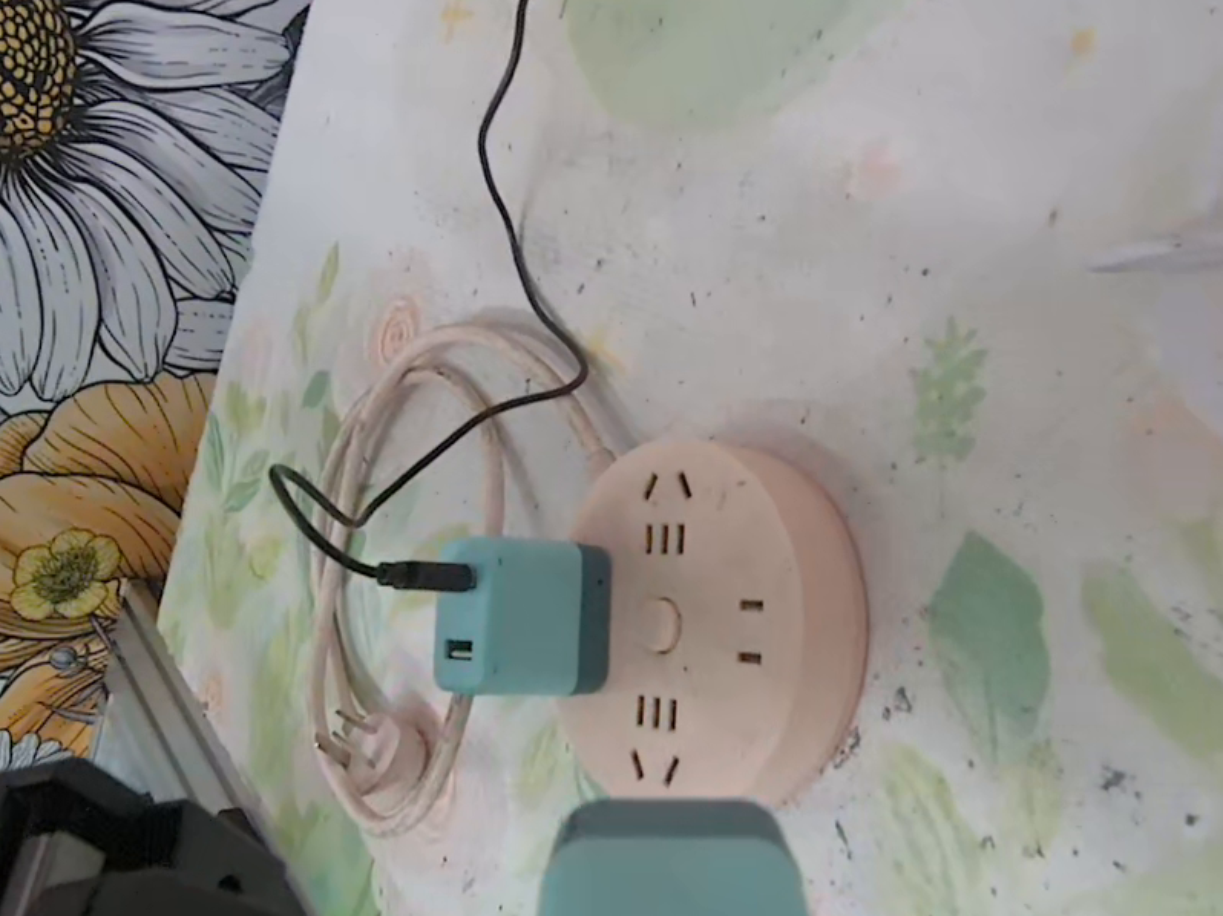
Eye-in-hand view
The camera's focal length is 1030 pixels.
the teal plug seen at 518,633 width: 4.8 cm
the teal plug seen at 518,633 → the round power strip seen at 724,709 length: 5.9 cm
